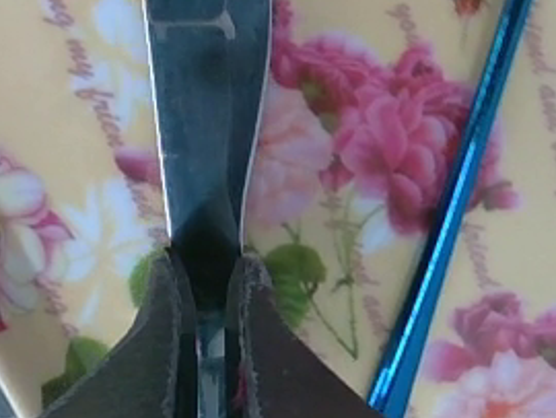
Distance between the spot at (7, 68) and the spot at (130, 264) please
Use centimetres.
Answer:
Looks like 4.3 cm.
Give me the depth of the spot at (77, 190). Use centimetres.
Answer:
I'd estimate 14.7 cm.
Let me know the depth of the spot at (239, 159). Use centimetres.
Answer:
Roughly 14.3 cm from the viewpoint.
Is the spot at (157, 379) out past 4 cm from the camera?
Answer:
Yep
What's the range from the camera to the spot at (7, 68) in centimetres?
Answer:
13.7 cm or so.
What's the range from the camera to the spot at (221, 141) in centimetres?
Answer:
14.0 cm, roughly.
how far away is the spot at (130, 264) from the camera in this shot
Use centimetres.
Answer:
It's 15.3 cm away.
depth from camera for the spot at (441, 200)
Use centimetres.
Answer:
Roughly 15.6 cm from the viewpoint.
